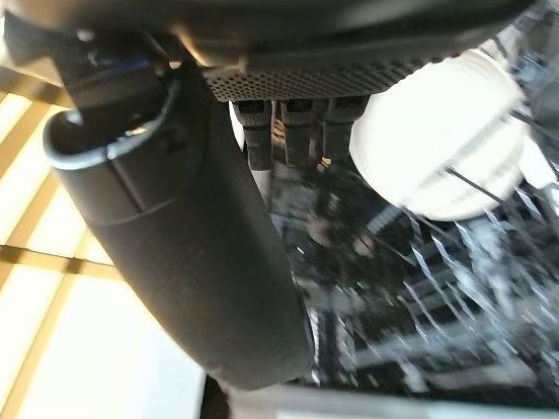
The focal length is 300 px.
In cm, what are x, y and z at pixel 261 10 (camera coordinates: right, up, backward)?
(-0.3, 2.8, -4.4)

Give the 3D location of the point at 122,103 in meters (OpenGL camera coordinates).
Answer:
(-0.023, 0.016, -0.045)

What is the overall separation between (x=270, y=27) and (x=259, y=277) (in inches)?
1.96

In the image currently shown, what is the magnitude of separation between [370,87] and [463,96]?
0.33 m

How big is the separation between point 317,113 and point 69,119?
0.330ft

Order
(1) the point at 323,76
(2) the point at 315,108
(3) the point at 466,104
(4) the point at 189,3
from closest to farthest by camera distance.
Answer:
(4) the point at 189,3, (1) the point at 323,76, (2) the point at 315,108, (3) the point at 466,104

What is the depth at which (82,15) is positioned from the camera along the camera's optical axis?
4.0 cm

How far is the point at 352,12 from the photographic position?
4.6 cm

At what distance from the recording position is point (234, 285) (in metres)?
0.07

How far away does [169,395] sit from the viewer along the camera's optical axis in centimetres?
19.8

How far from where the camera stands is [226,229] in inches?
2.37

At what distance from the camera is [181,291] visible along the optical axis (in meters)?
0.06

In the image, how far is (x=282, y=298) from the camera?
0.258ft

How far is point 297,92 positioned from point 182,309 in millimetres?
60

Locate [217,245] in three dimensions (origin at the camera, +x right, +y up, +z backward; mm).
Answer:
(-12, -7, -60)

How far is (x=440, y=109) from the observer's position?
0.36 meters

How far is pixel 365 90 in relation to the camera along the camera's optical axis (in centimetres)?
7.7

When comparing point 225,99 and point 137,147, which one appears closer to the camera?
point 137,147

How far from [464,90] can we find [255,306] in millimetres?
369

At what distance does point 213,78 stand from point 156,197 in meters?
0.03

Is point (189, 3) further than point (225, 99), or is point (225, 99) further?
point (225, 99)

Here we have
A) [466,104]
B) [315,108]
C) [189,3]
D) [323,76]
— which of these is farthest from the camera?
[466,104]
